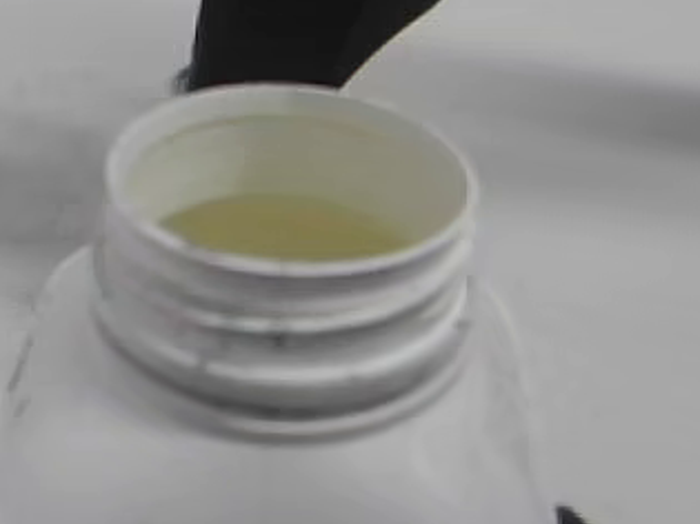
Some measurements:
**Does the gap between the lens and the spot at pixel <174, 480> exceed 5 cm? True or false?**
true

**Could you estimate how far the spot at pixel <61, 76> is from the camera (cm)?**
roughly 37.2 cm

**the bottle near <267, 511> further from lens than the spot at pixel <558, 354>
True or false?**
false

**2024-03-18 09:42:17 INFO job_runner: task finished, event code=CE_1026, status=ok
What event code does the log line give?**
CE_1026

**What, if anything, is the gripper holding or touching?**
Unclear; a black part meets the container's rim

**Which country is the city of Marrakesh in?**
Marrakesh is in Morocco.

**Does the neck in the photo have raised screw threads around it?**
Yes, there are raised threads around the neck.

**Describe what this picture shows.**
A close-up of an open white plastic container with a threaded neck and yellowish liquid inside, on a pale grey surface, with a black object behind its rim.

